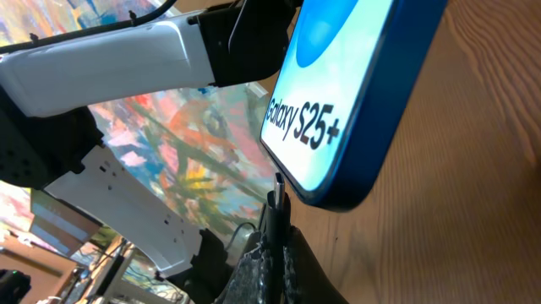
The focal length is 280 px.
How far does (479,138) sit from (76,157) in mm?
471

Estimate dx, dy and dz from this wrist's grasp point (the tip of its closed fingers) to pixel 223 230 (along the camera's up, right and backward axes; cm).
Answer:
(-39.2, -23.8, -137.6)

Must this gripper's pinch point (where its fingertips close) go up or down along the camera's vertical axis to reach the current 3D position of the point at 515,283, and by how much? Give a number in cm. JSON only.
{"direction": "down", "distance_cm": 8.1}

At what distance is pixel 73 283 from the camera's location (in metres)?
1.854

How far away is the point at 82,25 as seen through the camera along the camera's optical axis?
2.714 feet

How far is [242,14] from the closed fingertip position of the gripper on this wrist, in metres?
0.163

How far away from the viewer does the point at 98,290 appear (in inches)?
43.78

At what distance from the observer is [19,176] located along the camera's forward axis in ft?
0.845

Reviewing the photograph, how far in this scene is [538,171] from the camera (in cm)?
27.4

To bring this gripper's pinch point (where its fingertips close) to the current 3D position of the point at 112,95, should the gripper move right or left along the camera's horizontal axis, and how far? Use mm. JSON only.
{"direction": "left", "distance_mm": 133}

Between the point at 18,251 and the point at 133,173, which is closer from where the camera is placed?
the point at 133,173

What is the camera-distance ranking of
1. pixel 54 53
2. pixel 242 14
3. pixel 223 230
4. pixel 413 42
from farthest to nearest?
1. pixel 223 230
2. pixel 54 53
3. pixel 242 14
4. pixel 413 42

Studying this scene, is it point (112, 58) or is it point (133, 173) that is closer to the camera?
point (112, 58)

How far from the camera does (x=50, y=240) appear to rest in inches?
68.97

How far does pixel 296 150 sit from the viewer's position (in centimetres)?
6.2

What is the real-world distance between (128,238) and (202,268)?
0.107 m

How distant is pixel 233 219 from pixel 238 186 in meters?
0.271

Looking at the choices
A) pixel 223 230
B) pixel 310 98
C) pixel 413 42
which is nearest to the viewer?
pixel 413 42

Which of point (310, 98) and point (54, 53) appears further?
point (54, 53)

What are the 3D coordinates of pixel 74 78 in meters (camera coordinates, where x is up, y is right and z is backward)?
(0.059, -0.158, -0.222)

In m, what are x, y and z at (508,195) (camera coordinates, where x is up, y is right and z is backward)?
(-0.046, 0.249, -0.281)

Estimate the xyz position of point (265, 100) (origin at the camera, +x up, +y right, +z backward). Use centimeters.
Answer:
(15.9, -0.7, -87.5)

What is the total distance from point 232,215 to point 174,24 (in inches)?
48.71

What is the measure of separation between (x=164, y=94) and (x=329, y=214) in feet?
2.370

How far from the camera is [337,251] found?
15.95 inches

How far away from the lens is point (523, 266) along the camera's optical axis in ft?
0.789
